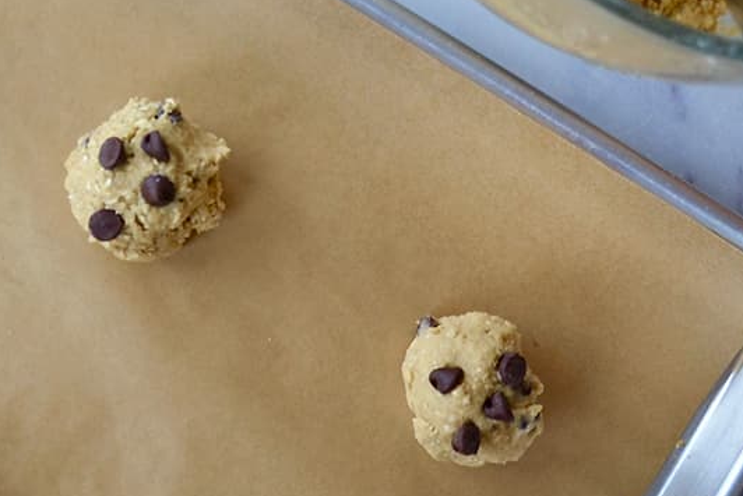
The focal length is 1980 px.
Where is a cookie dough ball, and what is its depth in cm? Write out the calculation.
Position in the image: (147, 180)
Edges: (84, 228), (212, 133)
Span in the image = √((212 - 84)² + (228 - 133)²) = 159 px
Real span ≈ 4.5 cm
Distance from the camera = focal length × real span / span in the image = 1980 × 4.5 / 159 = 56.0 cm
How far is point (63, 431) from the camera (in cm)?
57.5
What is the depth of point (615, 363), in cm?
57.1
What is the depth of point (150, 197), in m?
0.549
